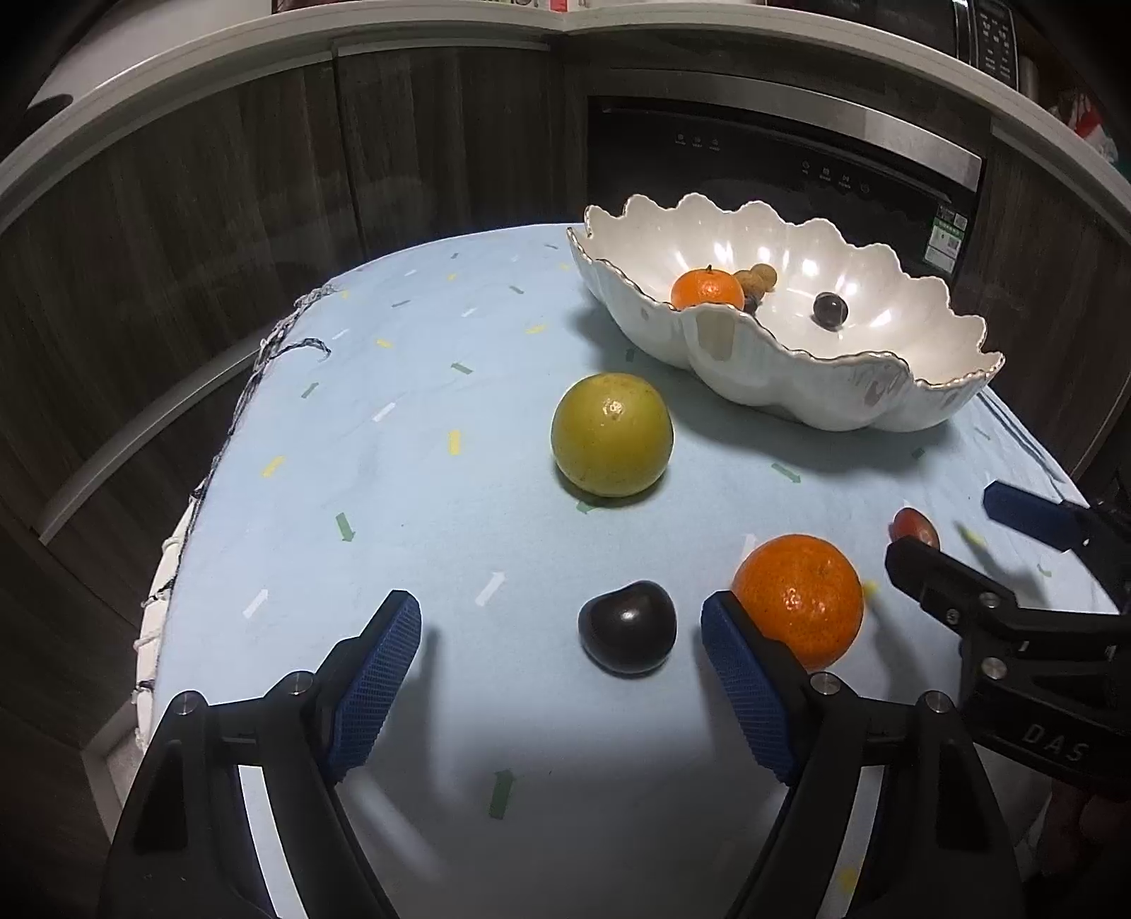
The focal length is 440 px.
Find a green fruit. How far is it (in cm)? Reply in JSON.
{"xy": [610, 435], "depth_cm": 15.1}
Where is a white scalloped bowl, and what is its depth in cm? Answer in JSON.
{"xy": [905, 362], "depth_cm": 11.8}
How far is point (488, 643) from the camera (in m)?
0.132
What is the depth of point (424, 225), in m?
0.513
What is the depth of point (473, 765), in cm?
10.5
